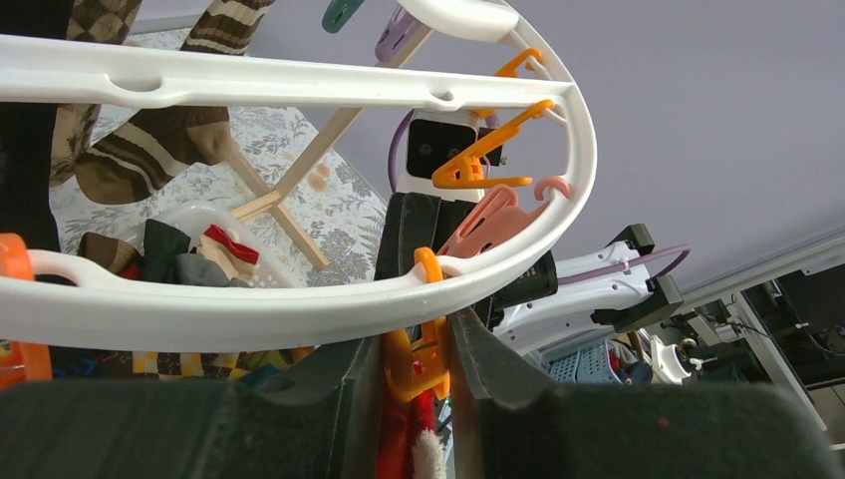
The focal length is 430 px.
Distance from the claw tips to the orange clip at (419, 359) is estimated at 3 cm.
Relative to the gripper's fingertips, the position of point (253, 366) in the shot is lower.
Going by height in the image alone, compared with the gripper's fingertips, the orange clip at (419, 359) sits lower.
